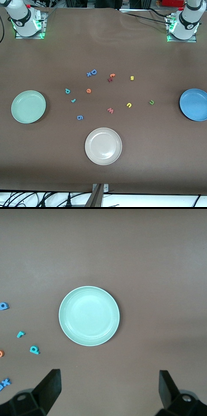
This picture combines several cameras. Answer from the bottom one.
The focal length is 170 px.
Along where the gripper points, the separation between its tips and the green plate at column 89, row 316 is 0.403 m.
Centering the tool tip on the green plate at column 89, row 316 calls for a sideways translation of 0.097 m left.
